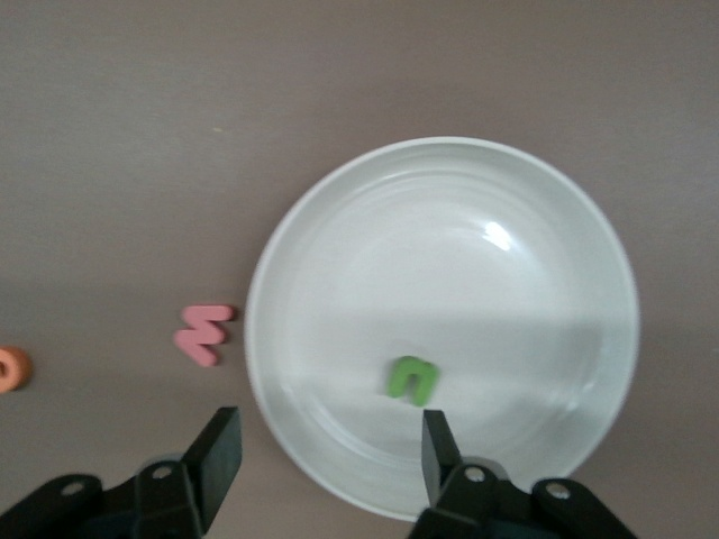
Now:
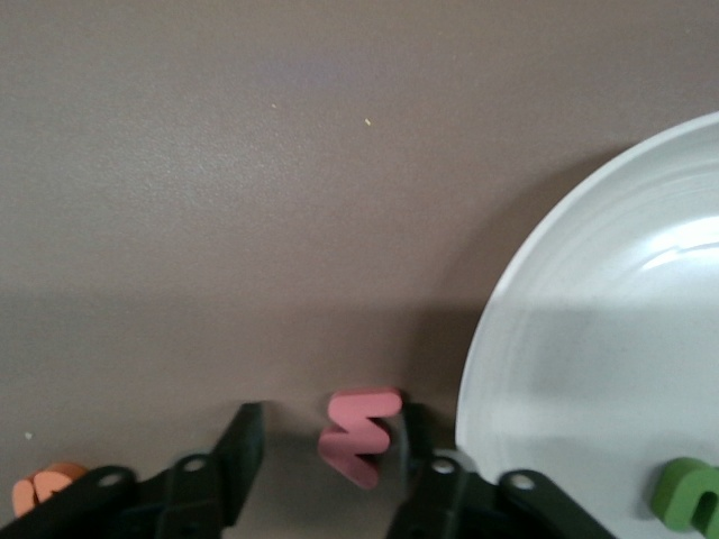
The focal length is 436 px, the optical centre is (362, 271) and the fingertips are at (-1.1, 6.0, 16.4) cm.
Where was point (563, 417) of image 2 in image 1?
[330, 327]
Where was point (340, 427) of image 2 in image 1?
[188, 326]
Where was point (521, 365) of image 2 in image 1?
[299, 294]
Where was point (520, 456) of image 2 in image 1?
[301, 351]
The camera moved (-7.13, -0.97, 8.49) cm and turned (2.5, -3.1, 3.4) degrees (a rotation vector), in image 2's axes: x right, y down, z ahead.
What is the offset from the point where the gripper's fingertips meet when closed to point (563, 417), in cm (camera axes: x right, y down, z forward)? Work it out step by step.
Match in image 1: (330, 327)
Lens distortion: small
With the camera's turn undone = (330, 327) rotated by (-2.5, 3.1, -3.4) degrees = (357, 347)
Shift in x = 357 − 563 = -206 px
Pixels from centre = 357 − 362 = -5 px
Depth = (focal length × move right − pixels from centre × move ahead) / shift = (436 × (-7.13) − (-5) × 8.49) / (-206) = (-3108.68 − (-42.45)) / (-206) = -3066.23 / (-206) = 14.9 cm
Right of the camera = (x − centre x) × depth / focal length = (563 − 362) × 14.9 / 436 = 6.9 cm
Down from the camera = (y − centre y) × depth / focal length = (417 − 271) × 14.9 / 436 = 5.0 cm
From the fingertips = (right, down, depth) − fingertips = (6.9, 5.0, 14.9) − (-1.1, 6.0, 16.4) = (8.0, -1.0, -1.5) cm
Would the fingertips close on that exact spot? no
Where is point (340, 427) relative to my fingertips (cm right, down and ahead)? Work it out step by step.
Match in image 1: (188, 326)
Lens distortion: small
With the camera's turn undone = (188, 326) rotated by (-2.5, 3.1, -3.4) degrees = (218, 354)
Shift in x = 218 − 340 = -122 px
Pixels from centre = 218 − 362 = -144 px
Depth = (focal length × move right − pixels from centre × move ahead) / shift = (436 × (-7.13) − (-144) × 8.49) / (-122) = (-3108.68 − (-1222.56)) / (-122) = -1886.12 / (-122) = 15.5 cm
Right of the camera = (x − centre x) × depth / focal length = (340 − 362) × 15.5 / 436 = -0.8 cm
Down from the camera = (y − centre y) × depth / focal length = (427 − 271) × 15.5 / 436 = 5.5 cm
From the fingertips = (right, down, depth) − fingertips = (-0.8, 5.5, 15.5) − (-1.1, 6.0, 16.4) = (0.3, -0.5, -0.9) cm
Would the fingertips close on that exact spot? yes
